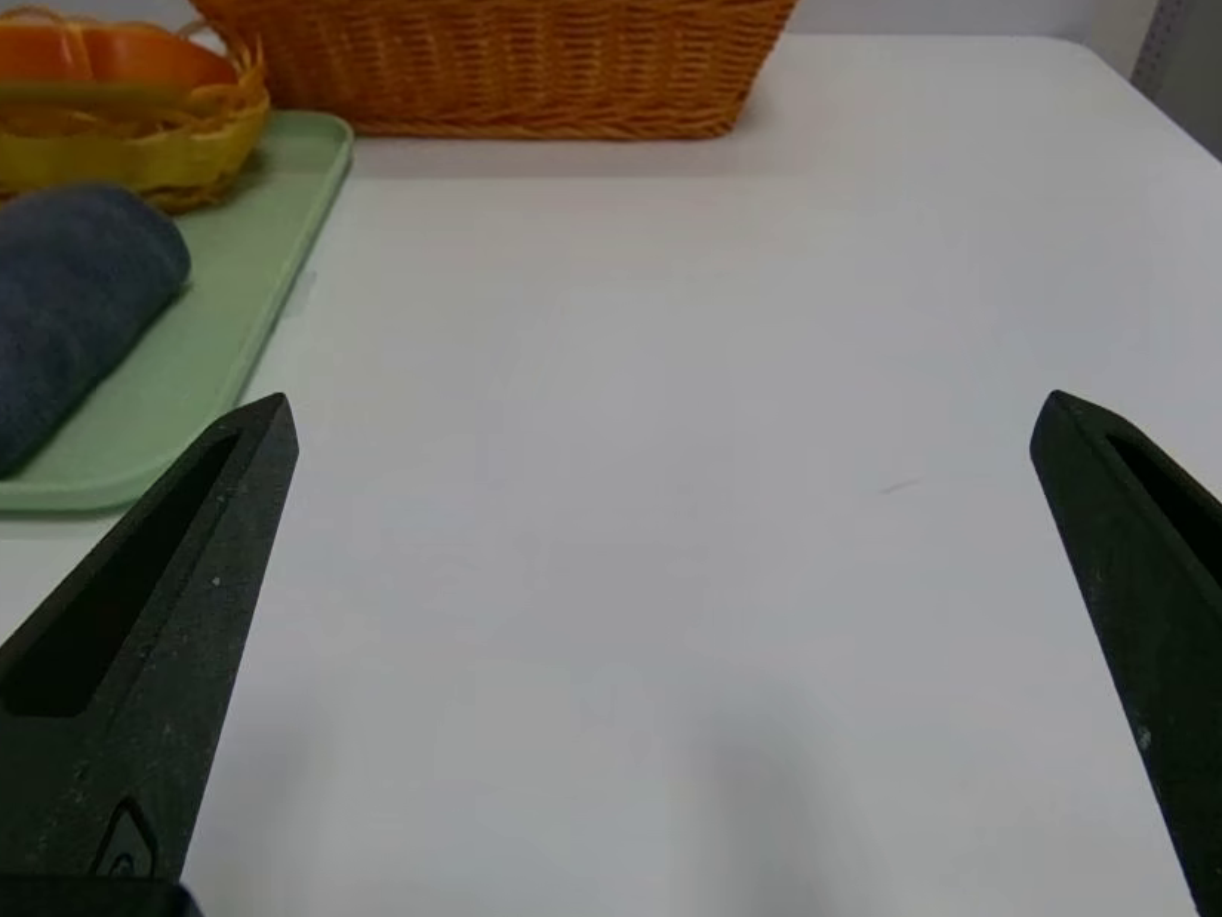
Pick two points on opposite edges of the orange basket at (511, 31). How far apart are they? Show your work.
Real size ≈ 24.6 cm
Opposite edges: (214, 33), (781, 33)
Apparent size = 781 - 214 = 567 px
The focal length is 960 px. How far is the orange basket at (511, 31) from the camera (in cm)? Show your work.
Depth = focal length · real size / apparent size = 960 · 24.6 / 567 = 41.7 cm
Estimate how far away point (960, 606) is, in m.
0.238
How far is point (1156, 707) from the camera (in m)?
0.090
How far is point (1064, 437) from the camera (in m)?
0.111
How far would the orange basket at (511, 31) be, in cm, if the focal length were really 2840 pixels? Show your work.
Depth = focal length · real size / apparent size = 2840 · 24.6 / 567 = 123.2 cm
